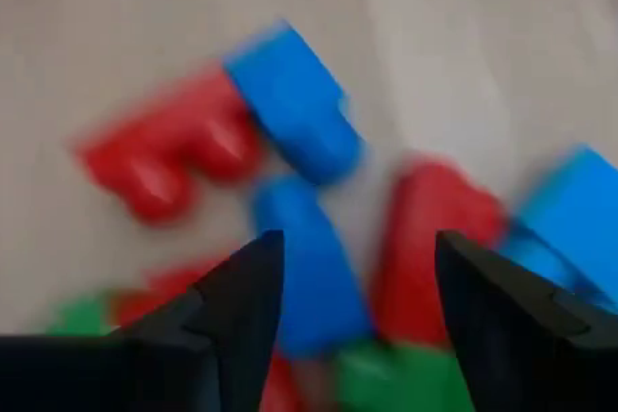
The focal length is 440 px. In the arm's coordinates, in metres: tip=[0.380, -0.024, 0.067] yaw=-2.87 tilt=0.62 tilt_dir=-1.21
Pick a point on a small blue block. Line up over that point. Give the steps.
Small blue block: pixel (325, 322)
Spot straight below the gripper: (355, 261)
Error right in the picture ≈ -0.011 m
Error up in the picture ≈ -0.022 m
Picture right, in the arm's axes = (cos(yaw), sin(yaw)) = (cos(-2.87), sin(-2.87)) = (-0.963, -0.268)
Picture up, in the arm's axes = (-sin(yaw), cos(yaw)) = (0.268, -0.963)
Move = error right × picture right + error up × picture up = -0.011 × (-0.963, -0.268) + (-0.022) × (0.268, -0.963) = (0.005, 0.024) m
Target = tip + move = (0.380, -0.024) + (0.005, 0.024) = (0.385, 0.000) m
Distance to move = √(0.005² + 0.024²) = 0.025 m
Lined up before moving (within 0.02 m)? 0.025 ≥ 0.02, so no
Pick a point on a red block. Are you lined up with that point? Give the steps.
Red block: pixel (437, 203)
Spot straight below the gripper: (355, 261)
Error right in the picture ≈ 0.029 m
Error up in the picture ≈ 0.019 m
Picture right, in the arm's axes = (cos(yaw), sin(yaw)) = (cos(-2.87), sin(-2.87)) = (-0.963, -0.268)
Picture up, in the arm's axes = (-sin(yaw), cos(yaw)) = (0.268, -0.963)
Move = error right × picture right + error up × picture up = 0.029 × (-0.963, -0.268) + 0.019 × (0.268, -0.963) = (-0.023, -0.026) m
Target = tip + move = (0.380, -0.024) + (-0.023, -0.026) = (0.357, -0.050) m
Distance to move = √((-0.023)² + (-0.026)²) = 0.035 m
Lined up (within 0.02 m)? 0.035 ≥ 0.02, so no
